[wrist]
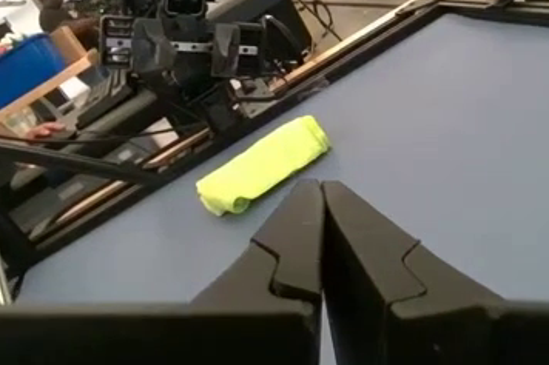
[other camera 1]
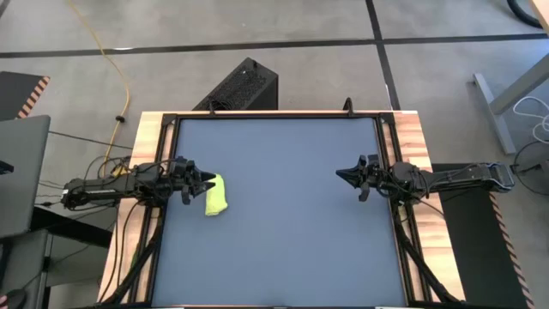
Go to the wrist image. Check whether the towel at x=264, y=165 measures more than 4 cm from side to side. yes
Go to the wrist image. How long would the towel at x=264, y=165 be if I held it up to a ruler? 15.9 cm
